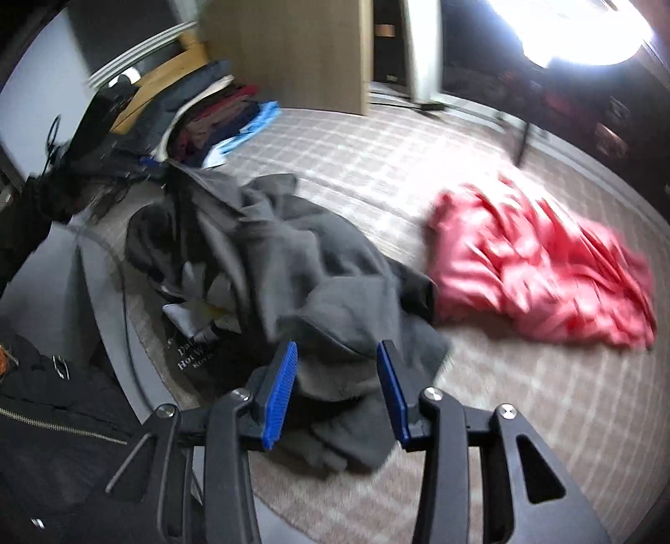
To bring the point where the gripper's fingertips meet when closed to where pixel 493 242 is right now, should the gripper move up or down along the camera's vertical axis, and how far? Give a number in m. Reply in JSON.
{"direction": "up", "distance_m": 0.070}

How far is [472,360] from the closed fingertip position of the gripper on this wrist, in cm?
15.2

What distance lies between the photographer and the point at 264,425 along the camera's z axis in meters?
0.065

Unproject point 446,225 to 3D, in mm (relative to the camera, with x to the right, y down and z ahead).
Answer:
(103, -50, 220)

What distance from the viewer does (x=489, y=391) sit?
186 millimetres

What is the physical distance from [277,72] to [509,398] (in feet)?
2.322

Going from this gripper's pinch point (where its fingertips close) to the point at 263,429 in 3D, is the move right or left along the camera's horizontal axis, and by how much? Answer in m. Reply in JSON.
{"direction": "left", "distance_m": 0.022}

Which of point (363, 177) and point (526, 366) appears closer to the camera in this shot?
point (526, 366)

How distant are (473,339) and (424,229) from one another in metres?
0.137

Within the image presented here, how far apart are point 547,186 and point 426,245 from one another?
27.5 cm

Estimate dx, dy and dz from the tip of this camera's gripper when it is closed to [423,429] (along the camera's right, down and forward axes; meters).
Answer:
(0.025, 0.008, -0.065)

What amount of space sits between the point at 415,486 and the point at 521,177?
44.0 cm

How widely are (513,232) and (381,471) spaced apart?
0.247 meters

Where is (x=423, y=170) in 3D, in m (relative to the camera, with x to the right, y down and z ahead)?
(0.128, -0.159, 0.333)

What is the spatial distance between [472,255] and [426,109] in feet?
1.350

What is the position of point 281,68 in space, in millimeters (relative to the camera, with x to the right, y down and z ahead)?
(-123, -479, 429)

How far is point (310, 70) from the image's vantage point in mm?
406

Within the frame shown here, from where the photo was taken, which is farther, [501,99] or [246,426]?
[501,99]

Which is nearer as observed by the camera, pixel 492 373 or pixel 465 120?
pixel 492 373

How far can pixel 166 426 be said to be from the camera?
5.4 centimetres

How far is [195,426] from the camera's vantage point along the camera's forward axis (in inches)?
2.42

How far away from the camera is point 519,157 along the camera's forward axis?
0.326 meters

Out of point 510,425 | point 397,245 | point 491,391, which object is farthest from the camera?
point 397,245

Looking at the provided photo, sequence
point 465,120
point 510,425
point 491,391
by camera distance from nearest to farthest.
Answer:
point 510,425 < point 491,391 < point 465,120

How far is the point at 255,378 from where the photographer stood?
87 millimetres

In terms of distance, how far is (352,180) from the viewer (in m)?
0.342

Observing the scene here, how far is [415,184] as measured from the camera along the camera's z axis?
322mm
